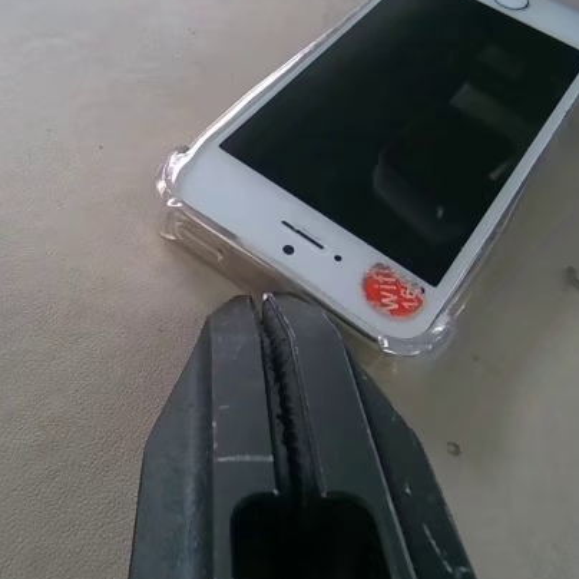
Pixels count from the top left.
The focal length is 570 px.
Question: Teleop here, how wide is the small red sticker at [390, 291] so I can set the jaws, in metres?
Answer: 0.011 m

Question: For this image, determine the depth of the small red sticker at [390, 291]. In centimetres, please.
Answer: 10.3 cm

